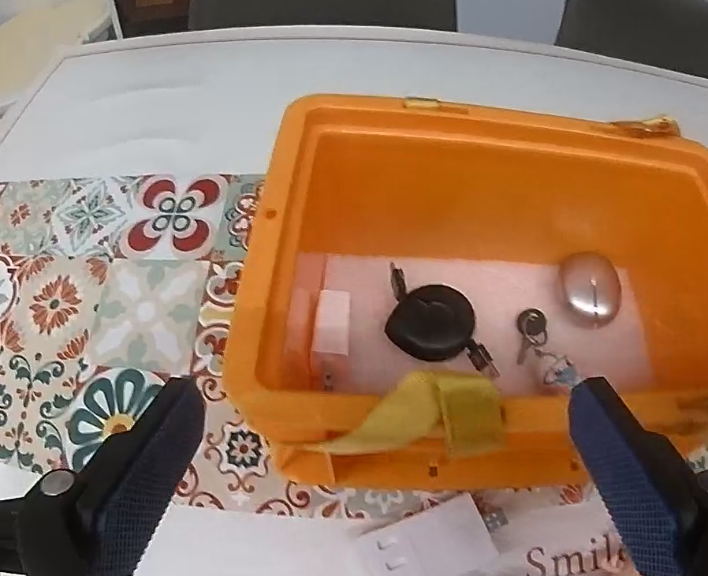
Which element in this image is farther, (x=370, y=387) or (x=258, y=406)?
(x=370, y=387)

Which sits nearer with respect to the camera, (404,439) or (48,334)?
(404,439)

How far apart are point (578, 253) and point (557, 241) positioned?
0.024 m

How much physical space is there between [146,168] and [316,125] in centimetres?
25.4

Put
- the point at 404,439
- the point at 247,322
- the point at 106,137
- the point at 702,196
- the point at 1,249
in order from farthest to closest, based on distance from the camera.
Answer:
the point at 106,137
the point at 1,249
the point at 702,196
the point at 247,322
the point at 404,439

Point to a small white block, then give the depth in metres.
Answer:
(331, 322), 0.305 metres

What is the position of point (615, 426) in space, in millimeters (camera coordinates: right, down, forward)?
(53, 29, 86)

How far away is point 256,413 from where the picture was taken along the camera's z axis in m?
0.174

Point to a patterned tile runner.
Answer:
(22, 314)

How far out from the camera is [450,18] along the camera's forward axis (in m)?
0.598

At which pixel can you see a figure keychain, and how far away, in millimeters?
[538, 342], 334 millimeters

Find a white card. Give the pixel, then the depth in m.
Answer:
[432, 555], 0.257 m

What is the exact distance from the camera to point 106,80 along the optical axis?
1.773 feet

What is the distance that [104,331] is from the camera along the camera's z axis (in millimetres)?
351

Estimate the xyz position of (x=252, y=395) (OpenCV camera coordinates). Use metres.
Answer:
(-0.038, 0.041, 0.177)

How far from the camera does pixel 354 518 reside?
0.284 meters

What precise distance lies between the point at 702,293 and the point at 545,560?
0.205m

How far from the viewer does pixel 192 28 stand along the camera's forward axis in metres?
0.607

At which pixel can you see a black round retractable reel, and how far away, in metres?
(432,326), 0.317 metres

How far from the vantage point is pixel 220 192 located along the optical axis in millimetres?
430

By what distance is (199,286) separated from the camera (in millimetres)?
375

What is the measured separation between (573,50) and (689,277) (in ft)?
1.573

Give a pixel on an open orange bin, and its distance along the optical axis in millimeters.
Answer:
(306, 188), 253 millimeters
